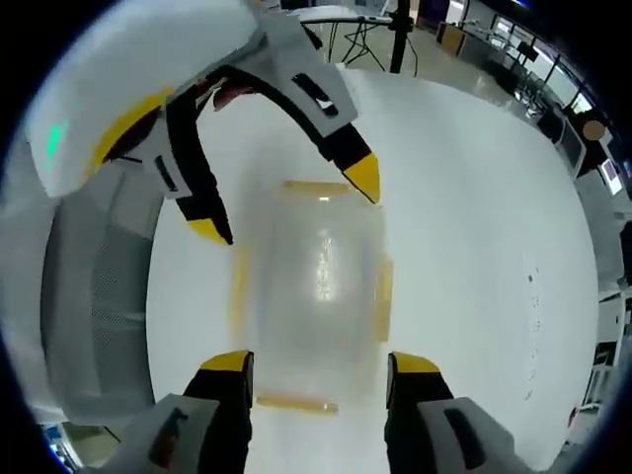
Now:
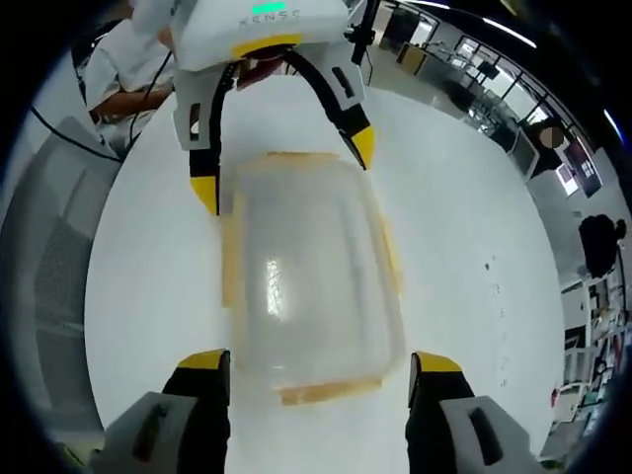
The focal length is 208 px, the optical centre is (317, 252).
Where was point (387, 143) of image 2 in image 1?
[442, 143]
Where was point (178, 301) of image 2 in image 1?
[245, 304]
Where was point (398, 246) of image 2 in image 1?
[451, 255]
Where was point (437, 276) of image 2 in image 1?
[484, 286]
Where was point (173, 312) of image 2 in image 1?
[240, 313]
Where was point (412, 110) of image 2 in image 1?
[462, 102]
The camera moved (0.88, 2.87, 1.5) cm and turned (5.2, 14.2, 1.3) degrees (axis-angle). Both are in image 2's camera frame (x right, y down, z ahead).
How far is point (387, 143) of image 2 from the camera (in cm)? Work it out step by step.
In image 1: (442, 143)
Lens distortion: too large to triangulate
Estimated depth: about 29.9 cm
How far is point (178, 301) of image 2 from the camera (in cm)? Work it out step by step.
In image 1: (245, 304)
Lens distortion: too large to triangulate
Estimated depth: about 16.4 cm
